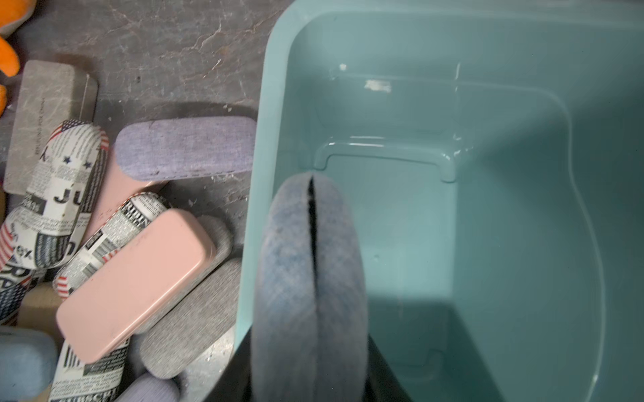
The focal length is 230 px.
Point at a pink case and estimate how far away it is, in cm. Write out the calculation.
Pixel: (168, 254)
Edges: (111, 259), (157, 310)
Apparent size = √((157 − 111)² + (310 − 259)²) = 69 px
True size ≈ 7.0 cm
Distance from the camera = focal length × true size ÷ apparent size = 230 × 7.0 ÷ 69 = 23.3 cm
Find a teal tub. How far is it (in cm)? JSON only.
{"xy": [473, 159], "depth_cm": 24.5}
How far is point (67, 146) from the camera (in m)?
0.240
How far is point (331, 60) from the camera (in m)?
0.159
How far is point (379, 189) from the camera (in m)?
0.283
